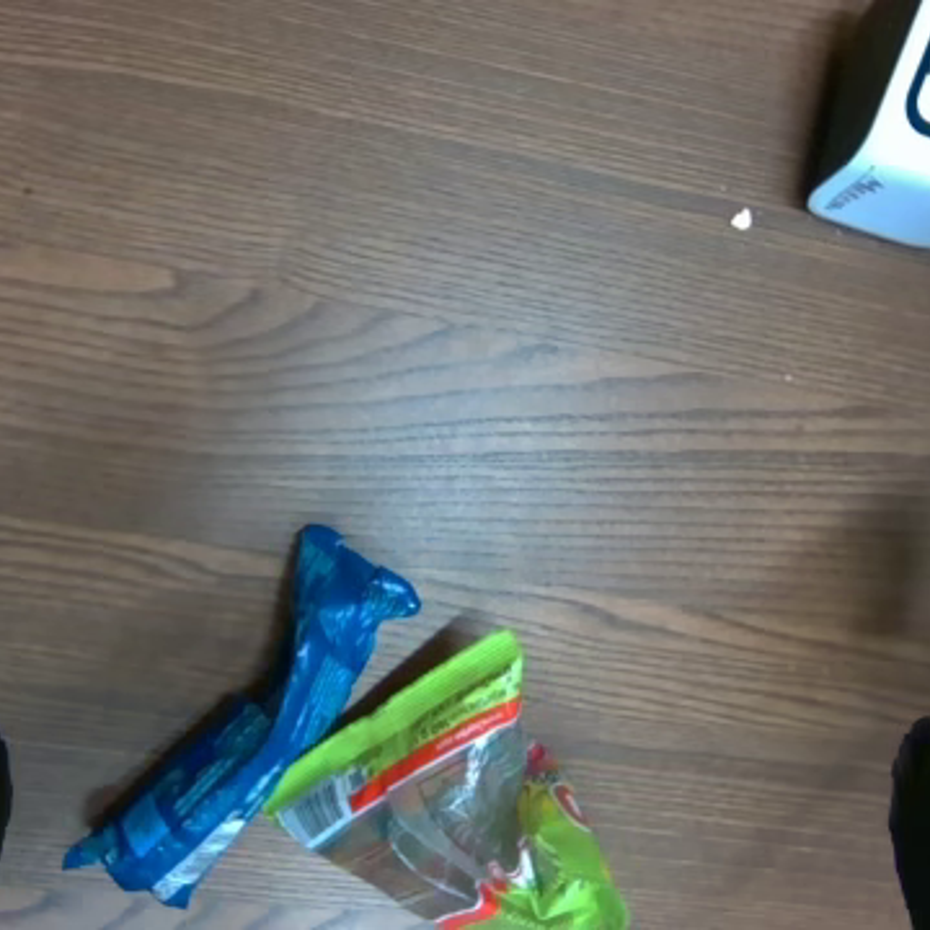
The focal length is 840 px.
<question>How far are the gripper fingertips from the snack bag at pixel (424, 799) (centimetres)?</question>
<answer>Estimated at 27 centimetres.</answer>
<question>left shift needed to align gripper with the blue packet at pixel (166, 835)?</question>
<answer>Yes.</answer>
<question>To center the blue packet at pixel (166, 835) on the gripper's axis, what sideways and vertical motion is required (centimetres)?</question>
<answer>The gripper should go 11 centimetres left and 21 centimetres down.</answer>
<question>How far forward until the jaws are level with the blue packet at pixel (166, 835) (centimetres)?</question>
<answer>It's 17 centimetres.</answer>
